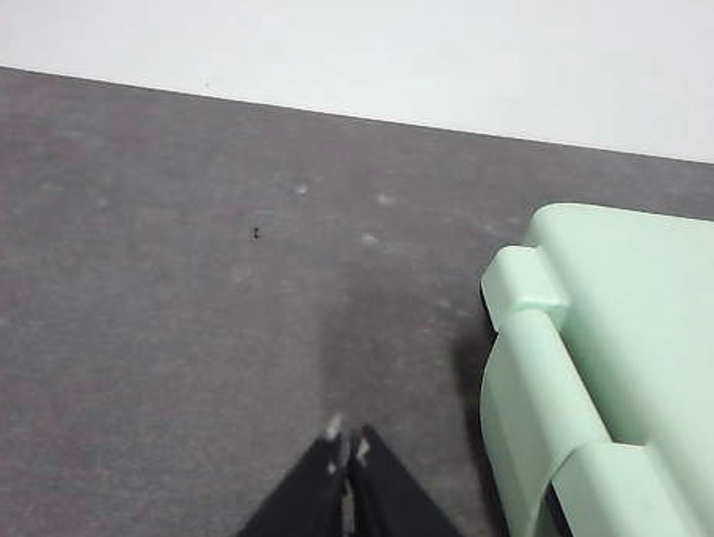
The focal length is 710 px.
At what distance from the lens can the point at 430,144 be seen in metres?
0.675

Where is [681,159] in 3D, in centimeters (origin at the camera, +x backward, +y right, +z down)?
(-75.6, 33.9, -11.3)

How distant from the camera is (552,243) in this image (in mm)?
319

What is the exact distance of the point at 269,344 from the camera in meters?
0.361

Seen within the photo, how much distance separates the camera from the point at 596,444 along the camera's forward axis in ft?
0.703

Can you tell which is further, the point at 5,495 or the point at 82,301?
the point at 82,301

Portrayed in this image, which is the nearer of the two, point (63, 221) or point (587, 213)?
point (587, 213)

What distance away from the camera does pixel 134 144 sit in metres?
0.559

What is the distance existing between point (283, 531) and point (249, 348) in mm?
275

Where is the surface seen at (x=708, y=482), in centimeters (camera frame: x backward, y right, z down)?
(-19.4, 9.5, 5.8)

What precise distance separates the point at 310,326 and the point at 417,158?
11.59 inches

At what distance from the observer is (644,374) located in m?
0.236

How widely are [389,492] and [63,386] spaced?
0.254m

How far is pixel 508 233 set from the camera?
0.527 meters

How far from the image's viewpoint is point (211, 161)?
55.5 cm

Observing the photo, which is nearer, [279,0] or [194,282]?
[194,282]

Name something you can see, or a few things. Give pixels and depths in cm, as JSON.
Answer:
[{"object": "appliance", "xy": [667, 405], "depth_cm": 22.2}]

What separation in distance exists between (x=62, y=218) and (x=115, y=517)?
0.238 m
